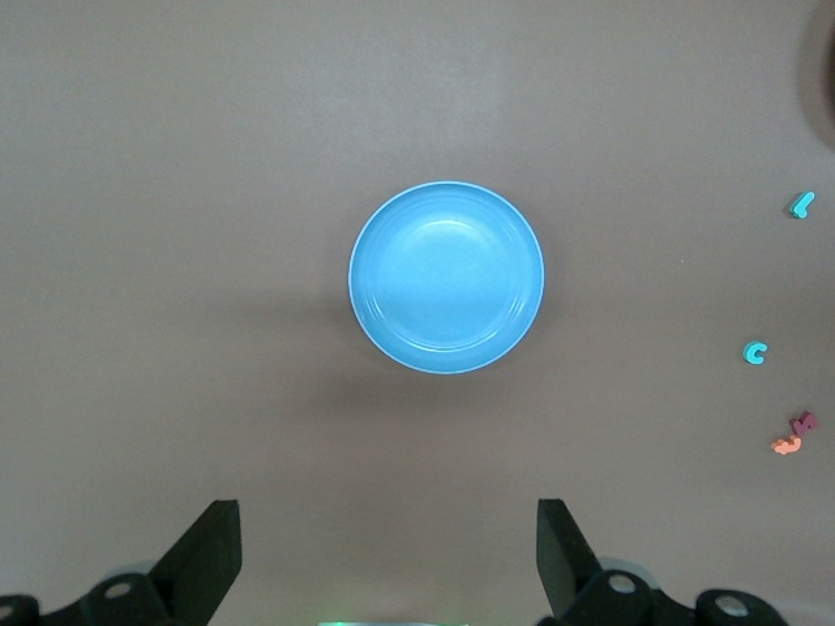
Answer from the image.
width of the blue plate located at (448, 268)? Around 19.7 cm across.
